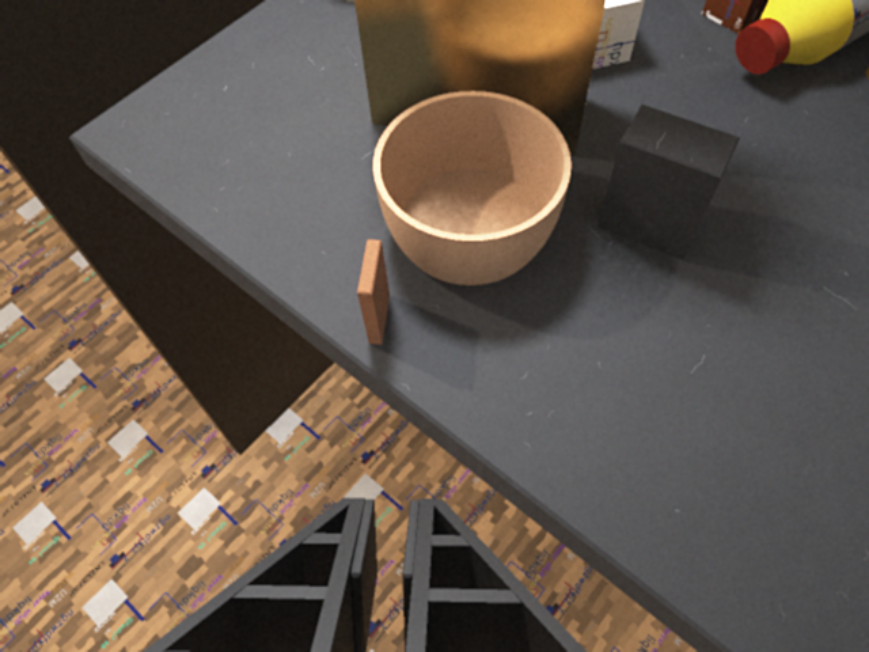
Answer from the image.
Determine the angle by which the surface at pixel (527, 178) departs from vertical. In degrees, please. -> around 18°
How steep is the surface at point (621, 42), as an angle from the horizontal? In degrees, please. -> around 90°
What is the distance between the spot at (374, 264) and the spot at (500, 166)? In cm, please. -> around 12.7 cm
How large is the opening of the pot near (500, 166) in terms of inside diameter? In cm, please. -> around 9.5 cm
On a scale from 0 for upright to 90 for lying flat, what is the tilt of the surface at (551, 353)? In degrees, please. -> around 90°
